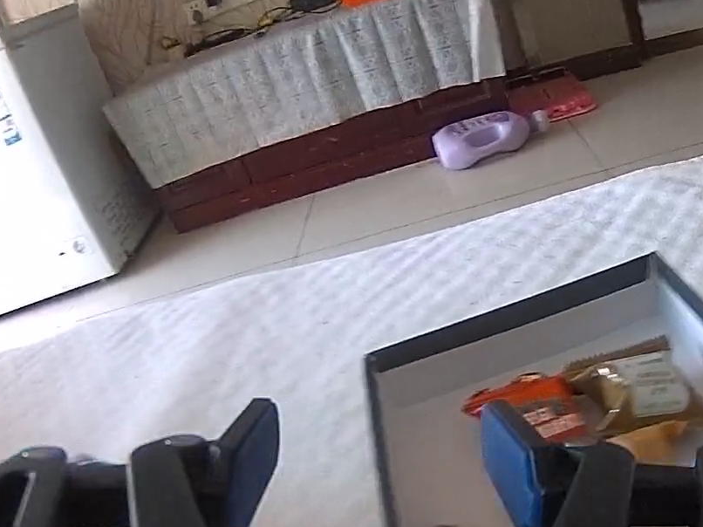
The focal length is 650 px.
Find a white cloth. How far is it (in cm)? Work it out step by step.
Pixel: (308, 75)
Edge pixels: (291, 22), (325, 127)
Size in pixels = √((325 − 291)² + (127 − 22)²) = 110 px
True size ≈ 32.6 cm
Distance = focal length × true size ÷ size in pixels = 650 × 32.6 ÷ 110 = 192.6 cm
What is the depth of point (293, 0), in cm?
205.7
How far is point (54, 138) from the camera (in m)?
1.731
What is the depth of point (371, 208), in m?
1.770
